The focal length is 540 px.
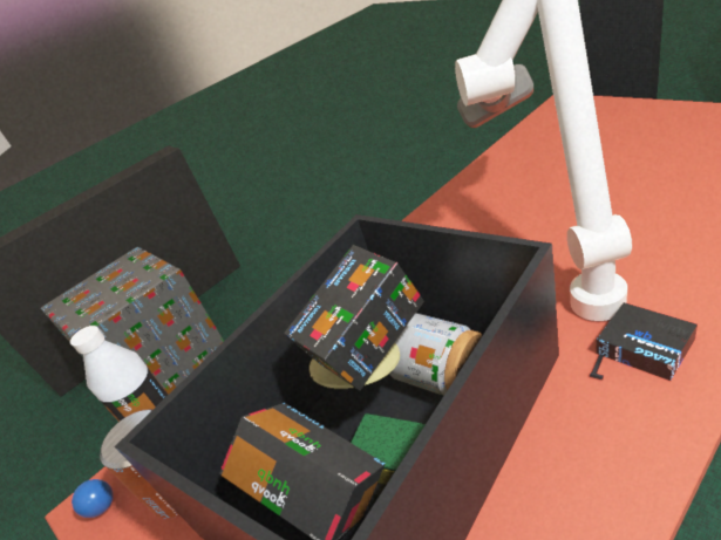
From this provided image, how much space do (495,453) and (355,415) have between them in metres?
0.192

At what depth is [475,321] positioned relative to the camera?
26.82 inches

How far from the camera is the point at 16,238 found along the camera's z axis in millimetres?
1750

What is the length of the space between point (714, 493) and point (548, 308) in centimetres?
86.1

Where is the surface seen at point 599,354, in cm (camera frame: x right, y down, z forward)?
(28.4, 10.0, 62.0)

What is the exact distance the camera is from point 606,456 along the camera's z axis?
1.720 ft

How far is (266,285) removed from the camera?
7.145 feet

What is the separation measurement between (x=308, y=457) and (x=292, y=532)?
0.393ft

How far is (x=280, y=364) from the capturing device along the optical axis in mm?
625

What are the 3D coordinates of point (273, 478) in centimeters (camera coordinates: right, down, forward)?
(-8.1, 19.7, 50.5)

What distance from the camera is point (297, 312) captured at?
632 millimetres

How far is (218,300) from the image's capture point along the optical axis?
218.5 cm

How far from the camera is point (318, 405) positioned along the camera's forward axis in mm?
684

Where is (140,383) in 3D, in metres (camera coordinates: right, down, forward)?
(-0.255, 0.133, 0.638)

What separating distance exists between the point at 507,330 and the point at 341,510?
0.220 m

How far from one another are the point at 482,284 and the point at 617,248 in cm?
16.0

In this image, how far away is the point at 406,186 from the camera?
251.5 centimetres
